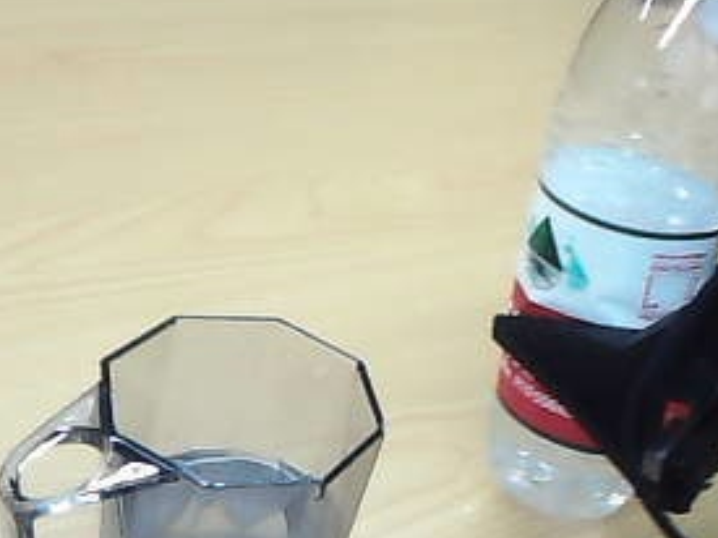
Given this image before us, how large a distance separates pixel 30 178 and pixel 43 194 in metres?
0.016

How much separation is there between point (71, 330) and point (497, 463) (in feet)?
0.632

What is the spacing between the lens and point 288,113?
74.7cm

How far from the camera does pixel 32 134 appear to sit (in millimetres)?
664

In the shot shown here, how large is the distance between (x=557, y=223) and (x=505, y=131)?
1.259 feet

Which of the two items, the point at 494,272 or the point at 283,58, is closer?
the point at 494,272

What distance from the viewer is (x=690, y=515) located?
486mm

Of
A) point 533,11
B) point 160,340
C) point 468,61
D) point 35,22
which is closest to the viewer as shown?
point 160,340

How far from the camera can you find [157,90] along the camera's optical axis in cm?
74.1

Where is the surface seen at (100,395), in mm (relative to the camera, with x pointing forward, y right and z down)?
(330, -71, 35)

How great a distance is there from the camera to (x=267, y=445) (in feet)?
1.237

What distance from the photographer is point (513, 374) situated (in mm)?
453

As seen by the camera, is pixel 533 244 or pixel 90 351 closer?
pixel 533 244

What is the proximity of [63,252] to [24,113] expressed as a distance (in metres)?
0.140

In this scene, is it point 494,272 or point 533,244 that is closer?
point 533,244

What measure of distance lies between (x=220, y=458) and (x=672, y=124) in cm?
18.1

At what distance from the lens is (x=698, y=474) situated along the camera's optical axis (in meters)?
0.376

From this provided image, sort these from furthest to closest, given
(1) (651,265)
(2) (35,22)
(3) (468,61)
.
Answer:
1. (3) (468,61)
2. (2) (35,22)
3. (1) (651,265)

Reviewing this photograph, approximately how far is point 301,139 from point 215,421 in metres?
0.370

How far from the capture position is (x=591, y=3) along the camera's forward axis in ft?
3.443

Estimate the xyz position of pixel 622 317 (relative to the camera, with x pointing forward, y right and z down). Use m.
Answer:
(0.407, 0.092, 0.016)

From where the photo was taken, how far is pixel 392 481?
474 millimetres

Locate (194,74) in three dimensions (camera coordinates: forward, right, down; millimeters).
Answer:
(770, -101, -120)
